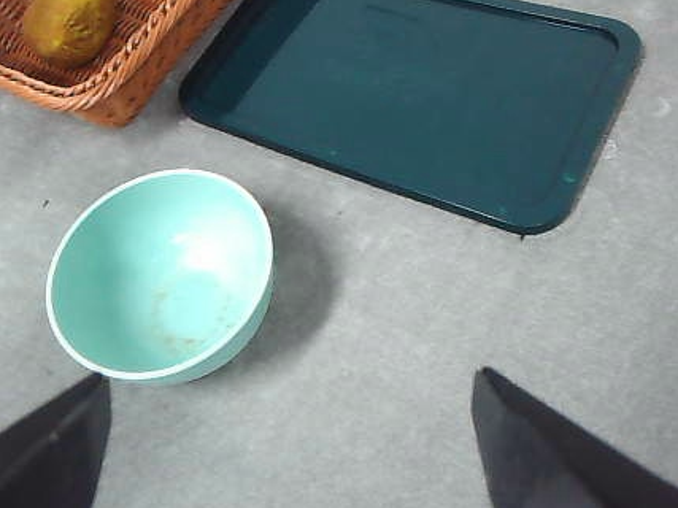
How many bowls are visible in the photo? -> There is one bowl visible.
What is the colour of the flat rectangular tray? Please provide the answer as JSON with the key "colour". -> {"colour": "dark teal"}
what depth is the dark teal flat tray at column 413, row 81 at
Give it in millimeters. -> 457 mm or so.
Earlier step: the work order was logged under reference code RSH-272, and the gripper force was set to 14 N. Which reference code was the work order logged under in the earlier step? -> RSH-272
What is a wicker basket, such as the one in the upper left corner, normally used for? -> Holding or carrying items
